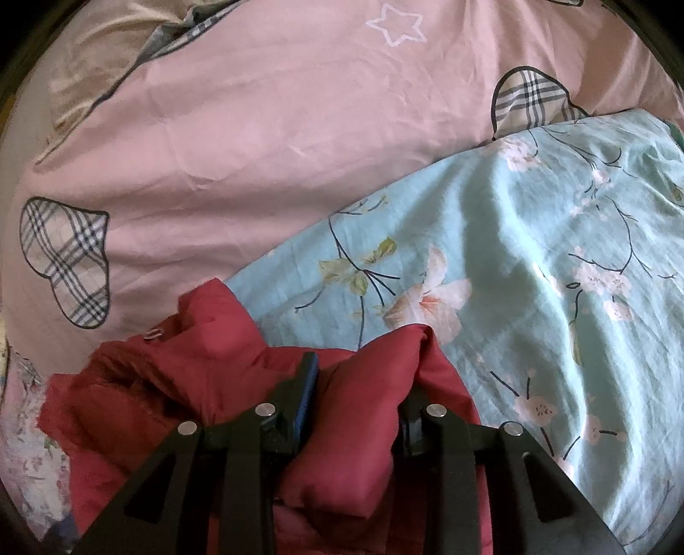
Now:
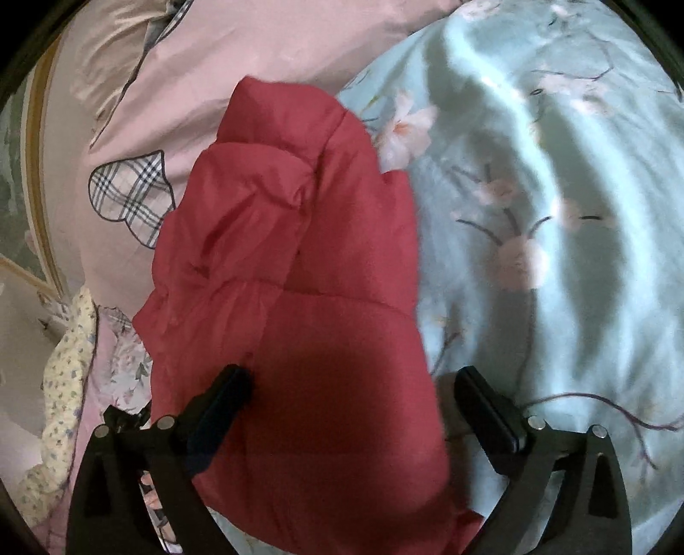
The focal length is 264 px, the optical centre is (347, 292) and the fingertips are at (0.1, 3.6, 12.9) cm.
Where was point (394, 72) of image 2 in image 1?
[420, 213]
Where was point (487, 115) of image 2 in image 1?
[537, 320]
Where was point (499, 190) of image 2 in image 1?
[538, 409]
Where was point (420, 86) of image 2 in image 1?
[456, 249]
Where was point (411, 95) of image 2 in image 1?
[446, 259]
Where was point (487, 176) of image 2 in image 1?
[526, 390]
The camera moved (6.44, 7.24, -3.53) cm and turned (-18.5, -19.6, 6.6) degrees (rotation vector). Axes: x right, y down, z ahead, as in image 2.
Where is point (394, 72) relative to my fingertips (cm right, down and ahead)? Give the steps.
Match in image 1: (420, 213)
Lens distortion: too large to triangulate
Depth ≈ 17.5 cm
Right of the camera ≈ 4.3 cm
Down from the camera ≈ -20.0 cm
From the fingertips = (right, down, depth) − fingertips = (4.3, -20.0, 17.5) − (0.1, 3.6, 12.9) = (4.2, -23.6, 4.6) cm
Between the fingers? no
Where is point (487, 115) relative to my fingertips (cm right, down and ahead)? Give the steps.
Match in image 1: (537, 320)
Lens distortion: noticeable, but triangulation still works here
Corrected for the turn = (537, 320) rotated by (18.5, 19.6, -6.6) degrees = (740, 186)
Disparity in x = 740 − 487 = 253 px
Pixels from centre = 740 − 347 = 393 px
Depth = (focal length × move right − pixels from centre × move ahead) ÷ disparity = (264 × 6.44 − 393 × (-3.53)) ÷ 253 = (1700.16 − (-1387.29)) ÷ 253 = 3087.45 ÷ 253 = 12.2 cm
Right of the camera ≈ 9.0 cm
Down from the camera ≈ -11.3 cm
From the fingertips = (right, down, depth) − fingertips = (9.0, -11.3, 12.2) − (0.1, 3.6, 12.9) = (8.9, -14.9, -0.7) cm
Between the fingers? no
